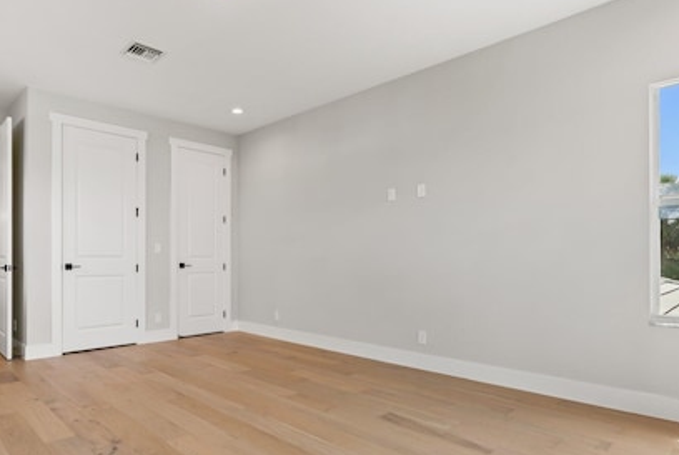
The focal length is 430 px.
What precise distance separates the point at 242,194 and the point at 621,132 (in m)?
4.36

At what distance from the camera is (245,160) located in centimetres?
608

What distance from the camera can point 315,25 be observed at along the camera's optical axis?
3.37 m

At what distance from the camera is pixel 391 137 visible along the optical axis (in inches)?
176

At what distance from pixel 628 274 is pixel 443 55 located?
2251 mm

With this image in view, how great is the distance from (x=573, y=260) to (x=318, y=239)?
2581 millimetres

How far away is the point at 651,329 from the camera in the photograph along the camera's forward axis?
303 cm

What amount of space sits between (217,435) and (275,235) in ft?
11.2

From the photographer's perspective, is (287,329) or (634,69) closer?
(634,69)

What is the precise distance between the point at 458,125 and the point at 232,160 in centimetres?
334

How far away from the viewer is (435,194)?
4.10 metres

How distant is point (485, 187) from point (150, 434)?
312 centimetres

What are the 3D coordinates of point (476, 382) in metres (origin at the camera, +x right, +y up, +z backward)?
(1.11, -1.30, -3.65)

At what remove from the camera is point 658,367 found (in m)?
3.00

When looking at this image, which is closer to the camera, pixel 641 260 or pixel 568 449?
pixel 568 449

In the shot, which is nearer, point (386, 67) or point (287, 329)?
point (386, 67)

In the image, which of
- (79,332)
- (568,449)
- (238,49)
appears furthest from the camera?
(79,332)

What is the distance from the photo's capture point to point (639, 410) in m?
3.01

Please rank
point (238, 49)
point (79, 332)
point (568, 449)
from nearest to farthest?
point (568, 449) < point (238, 49) < point (79, 332)

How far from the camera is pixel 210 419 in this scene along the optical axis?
259cm

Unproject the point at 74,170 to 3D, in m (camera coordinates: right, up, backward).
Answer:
(-2.90, 0.61, -4.44)

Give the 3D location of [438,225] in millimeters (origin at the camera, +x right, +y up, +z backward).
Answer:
(861, -2, -4059)

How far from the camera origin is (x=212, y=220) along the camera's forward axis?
5796mm
